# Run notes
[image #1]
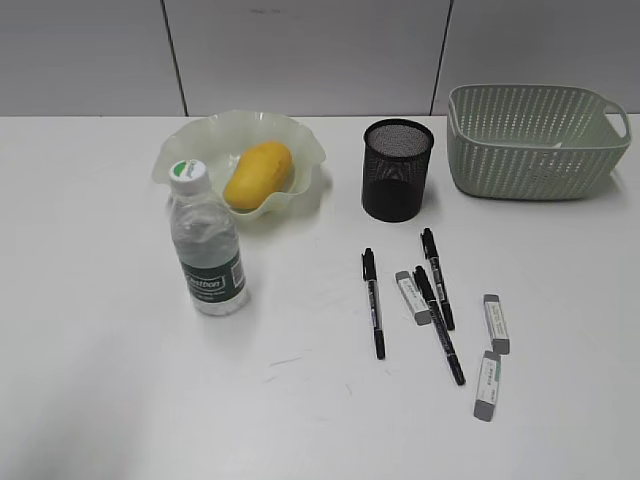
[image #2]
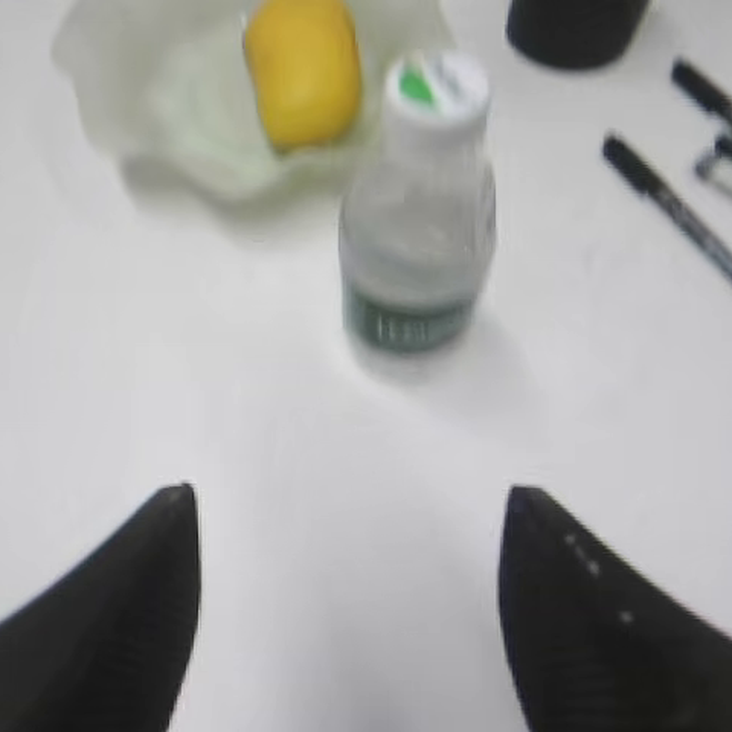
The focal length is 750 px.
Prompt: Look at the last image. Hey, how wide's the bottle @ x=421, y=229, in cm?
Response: 5.3 cm

